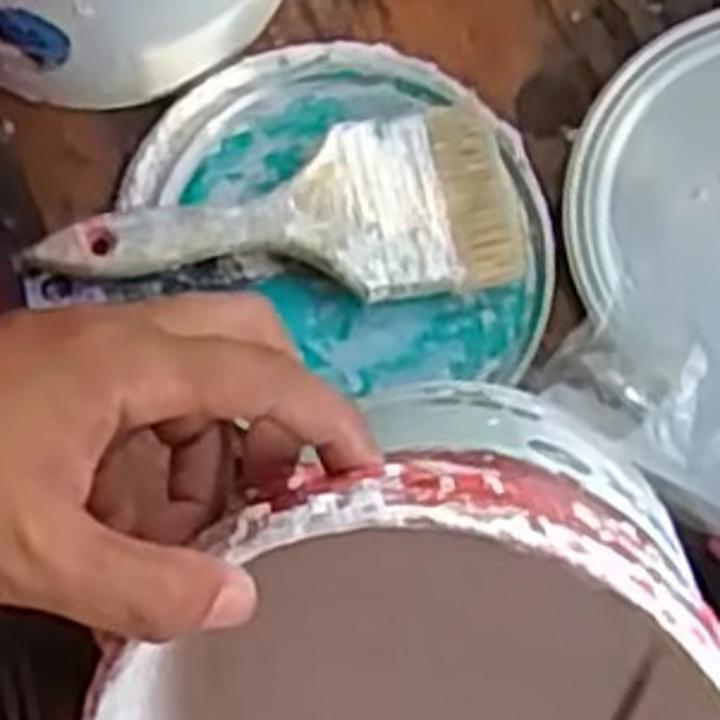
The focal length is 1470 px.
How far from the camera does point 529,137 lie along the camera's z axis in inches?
24.77

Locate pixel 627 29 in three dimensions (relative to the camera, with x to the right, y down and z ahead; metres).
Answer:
(0.118, -0.146, 0.643)

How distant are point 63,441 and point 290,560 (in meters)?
0.23

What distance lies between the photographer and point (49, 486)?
341 millimetres

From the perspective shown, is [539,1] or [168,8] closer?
[168,8]

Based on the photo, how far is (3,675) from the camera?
50.73 inches

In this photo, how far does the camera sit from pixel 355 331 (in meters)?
0.59

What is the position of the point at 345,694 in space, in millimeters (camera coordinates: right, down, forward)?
(-6, 122, 555)

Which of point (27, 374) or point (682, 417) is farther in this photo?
point (682, 417)

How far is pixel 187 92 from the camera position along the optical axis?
24.25 inches

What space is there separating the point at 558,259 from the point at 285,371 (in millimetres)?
273

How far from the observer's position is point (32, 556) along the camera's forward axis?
338mm

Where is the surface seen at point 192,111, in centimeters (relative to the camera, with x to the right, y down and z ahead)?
(-7.1, -10.5, 61.1)

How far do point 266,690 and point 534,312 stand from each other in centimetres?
18.2

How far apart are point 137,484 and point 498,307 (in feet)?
0.73

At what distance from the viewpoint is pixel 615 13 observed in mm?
643

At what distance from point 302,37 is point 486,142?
9.7 cm

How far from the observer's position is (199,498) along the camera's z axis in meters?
0.41

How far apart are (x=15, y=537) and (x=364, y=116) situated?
0.31m

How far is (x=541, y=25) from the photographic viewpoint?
642 mm

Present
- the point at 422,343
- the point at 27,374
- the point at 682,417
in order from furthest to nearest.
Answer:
the point at 422,343 > the point at 682,417 > the point at 27,374

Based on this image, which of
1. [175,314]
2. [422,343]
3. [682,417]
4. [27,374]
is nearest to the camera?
[27,374]

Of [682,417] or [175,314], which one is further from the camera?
[682,417]
